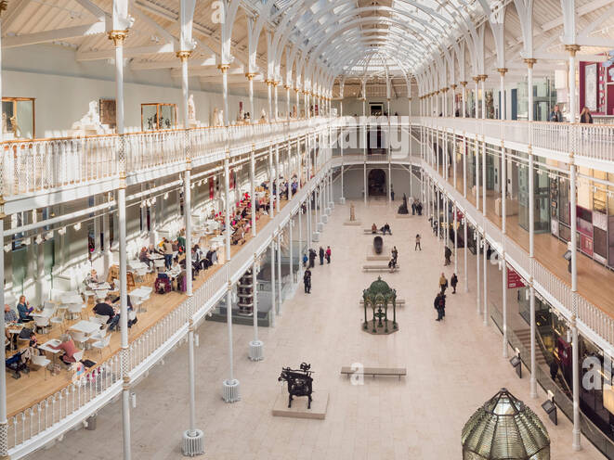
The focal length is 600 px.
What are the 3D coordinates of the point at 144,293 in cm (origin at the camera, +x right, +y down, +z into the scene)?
(-488, 188, 1889)

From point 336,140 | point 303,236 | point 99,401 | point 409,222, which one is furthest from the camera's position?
point 336,140

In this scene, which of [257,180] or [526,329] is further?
[257,180]

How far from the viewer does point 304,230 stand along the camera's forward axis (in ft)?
152

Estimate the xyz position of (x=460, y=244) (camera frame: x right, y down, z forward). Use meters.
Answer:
(10.64, 0.96, 40.63)

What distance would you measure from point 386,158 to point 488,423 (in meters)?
54.7

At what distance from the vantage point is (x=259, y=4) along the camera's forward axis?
93.8 feet

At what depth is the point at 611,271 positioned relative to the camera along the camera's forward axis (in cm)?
2141

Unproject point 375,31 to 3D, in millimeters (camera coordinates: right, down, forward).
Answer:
(6690, -19226, 55907)

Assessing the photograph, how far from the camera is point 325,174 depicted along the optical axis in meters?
55.6

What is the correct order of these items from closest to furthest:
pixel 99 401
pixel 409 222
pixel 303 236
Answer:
pixel 99 401 → pixel 303 236 → pixel 409 222

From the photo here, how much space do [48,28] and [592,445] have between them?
21.6 meters

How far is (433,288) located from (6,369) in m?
23.0

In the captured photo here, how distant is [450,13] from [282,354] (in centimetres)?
2517

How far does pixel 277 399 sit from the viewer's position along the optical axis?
20315 mm

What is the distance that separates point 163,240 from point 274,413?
38.3 ft

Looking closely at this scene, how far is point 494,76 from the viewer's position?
42904 millimetres

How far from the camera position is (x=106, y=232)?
2388cm

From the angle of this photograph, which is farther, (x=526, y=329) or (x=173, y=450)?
(x=526, y=329)

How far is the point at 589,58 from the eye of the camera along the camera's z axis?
25602mm

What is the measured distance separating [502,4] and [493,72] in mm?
17730

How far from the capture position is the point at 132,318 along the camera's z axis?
17.0m

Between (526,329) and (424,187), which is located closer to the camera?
(526,329)
